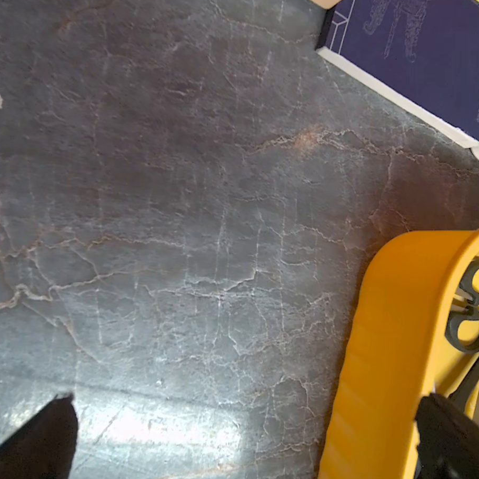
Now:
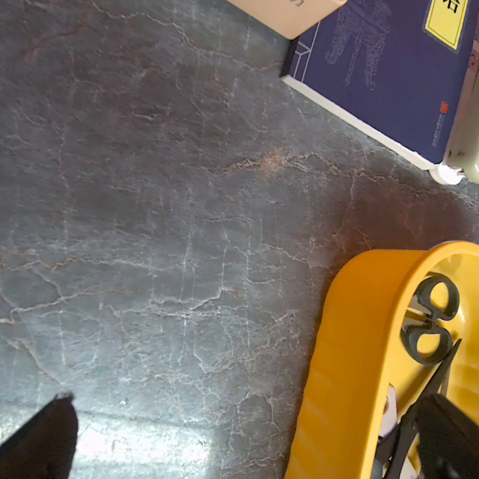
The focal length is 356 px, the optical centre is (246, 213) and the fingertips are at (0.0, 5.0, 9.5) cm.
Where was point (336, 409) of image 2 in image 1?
[374, 395]
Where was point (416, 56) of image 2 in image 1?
[459, 26]
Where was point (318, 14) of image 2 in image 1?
out of view
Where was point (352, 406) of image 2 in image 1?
[392, 392]
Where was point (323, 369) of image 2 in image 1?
[361, 354]
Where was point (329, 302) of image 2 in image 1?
[365, 286]
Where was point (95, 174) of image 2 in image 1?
[128, 151]
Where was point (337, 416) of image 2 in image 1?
[375, 401]
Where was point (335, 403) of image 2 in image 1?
[373, 389]
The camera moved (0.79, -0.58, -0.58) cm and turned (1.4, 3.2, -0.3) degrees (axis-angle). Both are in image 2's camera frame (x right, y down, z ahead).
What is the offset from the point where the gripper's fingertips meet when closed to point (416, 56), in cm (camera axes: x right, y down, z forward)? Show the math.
Same point in image 1: (459, 26)
Lens distortion: small, but non-square pixels can throw off triangulation
Depth by eye ≈ 23.9 cm
Right of the camera ≈ 11.4 cm
Down from the camera ≈ -9.9 cm
Offset = (right, down, depth) - fingertips = (11.4, -9.9, 23.9) - (0.0, 5.0, 9.5) = (11.4, -14.9, 14.4) cm
Between the fingers? no
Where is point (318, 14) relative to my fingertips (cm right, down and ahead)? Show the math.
Same point in image 1: out of view, so can't triangulate
Depth by eye ≈ 17.6 cm
Right of the camera ≈ 3.6 cm
Down from the camera ≈ -9.2 cm
Offset = (right, down, depth) - fingertips = (3.6, -9.2, 17.6) - (0.0, 5.0, 9.5) = (3.6, -14.2, 8.1) cm
Between the fingers? no
